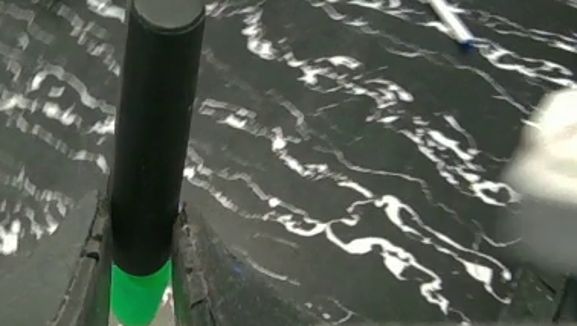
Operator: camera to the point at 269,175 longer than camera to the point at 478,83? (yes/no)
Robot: no
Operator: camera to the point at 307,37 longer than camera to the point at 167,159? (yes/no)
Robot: yes
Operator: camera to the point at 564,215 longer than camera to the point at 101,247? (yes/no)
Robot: yes
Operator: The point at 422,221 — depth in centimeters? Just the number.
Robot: 53.5
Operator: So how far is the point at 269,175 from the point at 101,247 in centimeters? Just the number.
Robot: 42.3
